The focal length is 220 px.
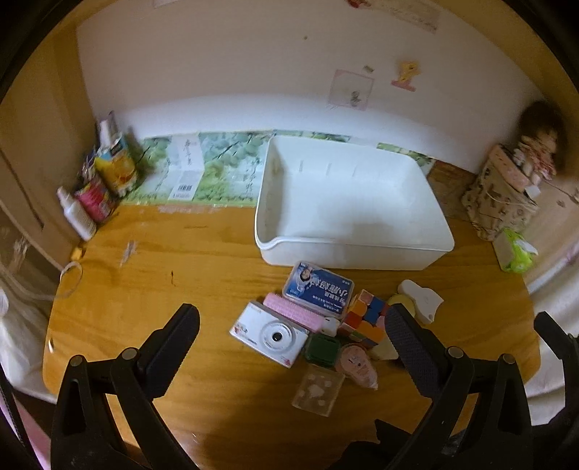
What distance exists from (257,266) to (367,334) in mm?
189

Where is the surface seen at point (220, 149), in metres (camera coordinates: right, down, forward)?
(-0.144, -0.193, 0.421)

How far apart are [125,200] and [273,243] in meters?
0.386

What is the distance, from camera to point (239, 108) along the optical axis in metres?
0.347

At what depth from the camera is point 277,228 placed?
38.0 centimetres

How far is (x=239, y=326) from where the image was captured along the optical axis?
10.38 inches

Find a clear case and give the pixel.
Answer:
(318, 391)

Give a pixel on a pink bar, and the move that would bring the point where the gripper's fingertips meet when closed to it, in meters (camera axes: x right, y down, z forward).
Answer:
(293,316), offset (0.005, 0.062, 0.145)

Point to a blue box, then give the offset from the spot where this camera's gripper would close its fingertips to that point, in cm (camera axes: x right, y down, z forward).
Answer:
[318, 287], offset (3.9, 2.7, 15.9)

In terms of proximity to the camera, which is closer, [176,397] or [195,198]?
[176,397]

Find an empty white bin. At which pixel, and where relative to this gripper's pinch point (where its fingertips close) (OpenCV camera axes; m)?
(362,250), offset (0.097, -0.024, 0.156)

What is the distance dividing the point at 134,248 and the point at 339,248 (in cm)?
35.3

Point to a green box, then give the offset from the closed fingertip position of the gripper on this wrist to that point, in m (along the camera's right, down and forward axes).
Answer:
(322,349), offset (0.038, 0.091, 0.106)

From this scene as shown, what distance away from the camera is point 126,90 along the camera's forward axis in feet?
0.893

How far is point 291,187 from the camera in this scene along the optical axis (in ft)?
1.441

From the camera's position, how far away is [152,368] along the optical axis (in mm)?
60

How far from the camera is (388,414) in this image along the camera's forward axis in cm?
21.7

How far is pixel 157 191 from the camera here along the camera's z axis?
0.417 metres

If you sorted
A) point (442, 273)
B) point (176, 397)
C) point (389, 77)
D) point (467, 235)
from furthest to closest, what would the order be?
point (467, 235), point (442, 273), point (389, 77), point (176, 397)

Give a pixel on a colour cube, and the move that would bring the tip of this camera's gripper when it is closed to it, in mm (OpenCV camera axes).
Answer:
(366, 320), offset (93, 61, 116)

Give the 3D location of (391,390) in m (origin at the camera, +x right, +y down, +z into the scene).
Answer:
(0.143, 0.211, 0.239)

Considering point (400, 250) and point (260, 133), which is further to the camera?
point (260, 133)

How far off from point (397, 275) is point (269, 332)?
0.234 meters
